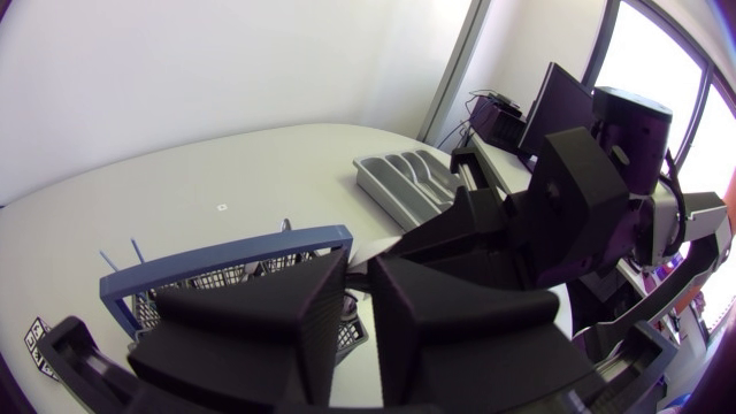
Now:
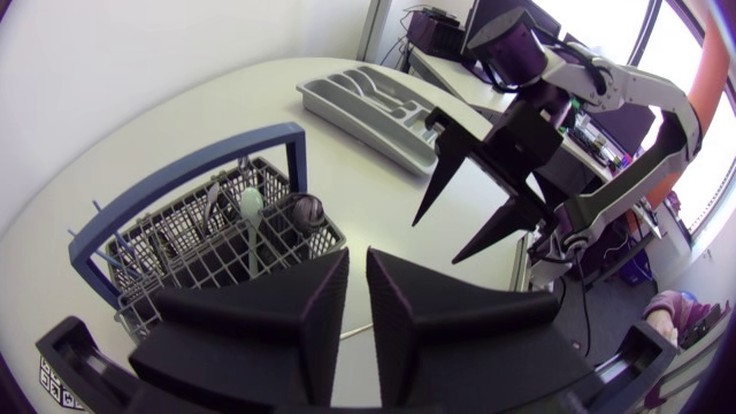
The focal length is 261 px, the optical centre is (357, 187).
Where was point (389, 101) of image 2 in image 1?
[440, 192]
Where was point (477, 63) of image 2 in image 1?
[533, 158]
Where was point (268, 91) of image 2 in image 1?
[326, 155]
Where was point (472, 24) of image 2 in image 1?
[533, 117]
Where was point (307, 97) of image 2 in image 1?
[361, 173]
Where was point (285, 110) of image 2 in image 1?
[337, 181]
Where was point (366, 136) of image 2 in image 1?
[410, 226]
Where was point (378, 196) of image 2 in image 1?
hidden
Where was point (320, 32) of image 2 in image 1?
[387, 103]
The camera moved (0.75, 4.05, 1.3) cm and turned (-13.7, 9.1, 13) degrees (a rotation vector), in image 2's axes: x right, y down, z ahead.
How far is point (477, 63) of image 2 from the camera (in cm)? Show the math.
Match in image 1: (533, 158)
Lens distortion: too large to triangulate
Depth by eye ≈ 132.0 cm
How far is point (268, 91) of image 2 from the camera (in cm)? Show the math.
Match in image 1: (326, 155)
Lens distortion: too large to triangulate
Depth by eye ≈ 62.8 cm
